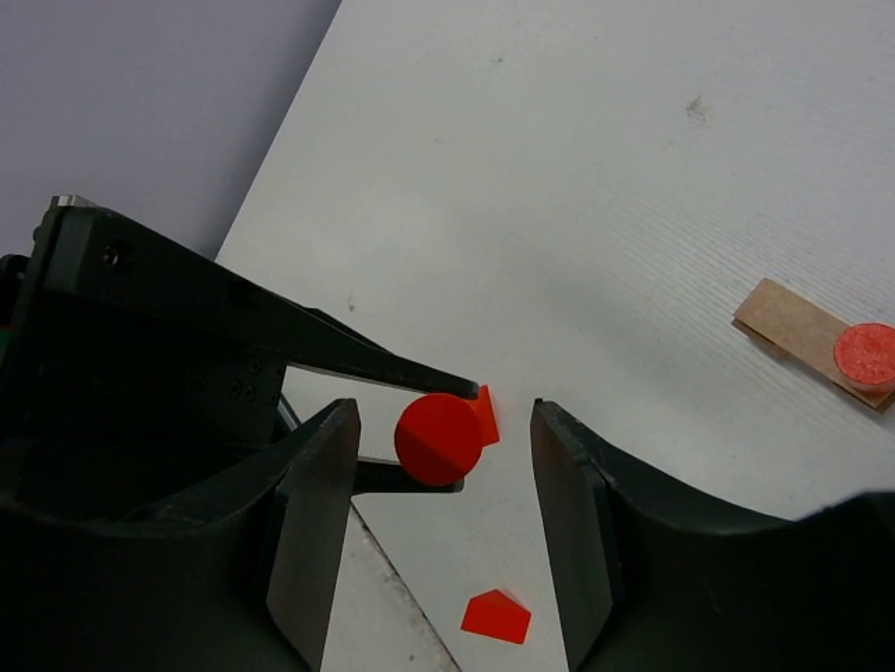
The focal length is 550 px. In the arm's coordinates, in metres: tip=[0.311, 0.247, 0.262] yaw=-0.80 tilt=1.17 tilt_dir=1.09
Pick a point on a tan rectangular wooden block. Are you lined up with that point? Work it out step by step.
Tan rectangular wooden block: at (775, 315)
Going straight down, the gripper lands at: (442, 410)
Offset right in the image: about 0.059 m
Offset up in the image: about 0.055 m
Image right, in the arm's axes = (cos(yaw), sin(yaw)) = (cos(-0.80), sin(-0.80)) = (0.697, -0.717)
Image up, in the arm's axes = (-sin(yaw), cos(yaw)) = (0.717, 0.697)
Move = offset right * image right + offset up * image up = 0.059 * (0.697, -0.717) + 0.055 * (0.717, 0.697) = (0.081, -0.004) m
New position = tip + move = (0.311, 0.247) + (0.081, -0.004) = (0.392, 0.243) m
Distance to move = sqrt(0.081^2 + (-0.004)^2) = 0.081 m
Lined up (within 0.02 m)? 0.081 >= 0.02, so no
